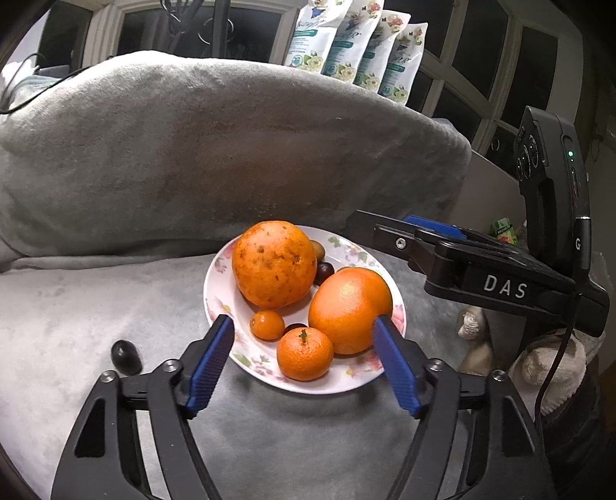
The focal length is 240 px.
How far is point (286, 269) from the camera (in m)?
0.175
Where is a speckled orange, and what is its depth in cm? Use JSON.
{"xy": [272, 264], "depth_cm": 17.1}
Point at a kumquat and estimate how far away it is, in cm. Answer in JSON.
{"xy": [266, 325], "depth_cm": 17.2}
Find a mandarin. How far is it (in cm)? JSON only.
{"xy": [305, 353], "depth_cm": 13.3}
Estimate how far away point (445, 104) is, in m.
1.036
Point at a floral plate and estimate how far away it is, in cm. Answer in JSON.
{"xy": [221, 265], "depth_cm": 19.8}
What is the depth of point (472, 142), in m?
1.323
